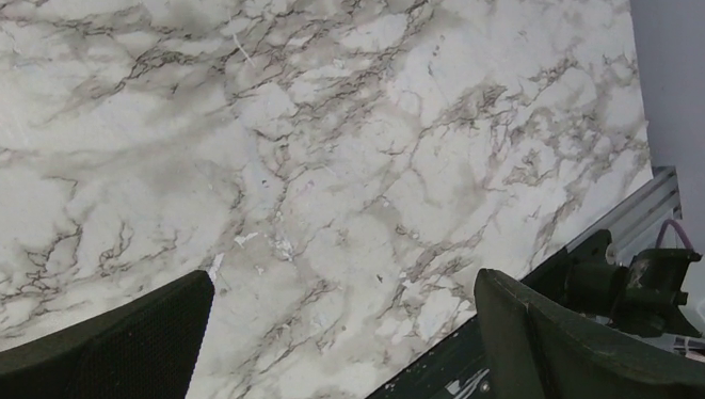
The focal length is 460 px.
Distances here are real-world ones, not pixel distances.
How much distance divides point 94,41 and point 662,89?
729 millimetres

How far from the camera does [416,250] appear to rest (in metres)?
0.427

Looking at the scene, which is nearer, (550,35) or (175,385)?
(175,385)

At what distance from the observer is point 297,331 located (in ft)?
1.180

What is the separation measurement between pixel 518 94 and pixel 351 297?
0.291m

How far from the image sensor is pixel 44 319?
0.269m

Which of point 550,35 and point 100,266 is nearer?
point 100,266

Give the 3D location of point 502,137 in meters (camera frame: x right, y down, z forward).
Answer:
(0.160, -0.066, 0.490)

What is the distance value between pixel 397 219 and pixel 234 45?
19.4 cm

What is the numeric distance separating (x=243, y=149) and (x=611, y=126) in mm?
513

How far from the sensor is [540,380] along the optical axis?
9.6cm

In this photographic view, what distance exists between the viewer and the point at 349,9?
0.380 meters

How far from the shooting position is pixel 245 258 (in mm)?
336

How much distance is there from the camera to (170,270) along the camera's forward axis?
30.7 centimetres

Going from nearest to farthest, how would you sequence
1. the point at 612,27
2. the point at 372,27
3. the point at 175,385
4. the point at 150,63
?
the point at 175,385 < the point at 150,63 < the point at 372,27 < the point at 612,27

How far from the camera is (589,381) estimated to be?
7.5cm

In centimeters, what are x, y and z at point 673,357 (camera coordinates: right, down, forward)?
(5.5, 2.7, 7.6)

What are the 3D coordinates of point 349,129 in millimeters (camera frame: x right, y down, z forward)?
(-2, -57, 383)

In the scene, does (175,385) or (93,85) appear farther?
(93,85)

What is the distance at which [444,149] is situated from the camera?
0.444 meters

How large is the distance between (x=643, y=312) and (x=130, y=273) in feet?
1.549

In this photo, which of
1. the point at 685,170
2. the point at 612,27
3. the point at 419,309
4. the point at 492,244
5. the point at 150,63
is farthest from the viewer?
the point at 685,170

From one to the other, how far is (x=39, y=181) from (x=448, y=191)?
12.83 inches
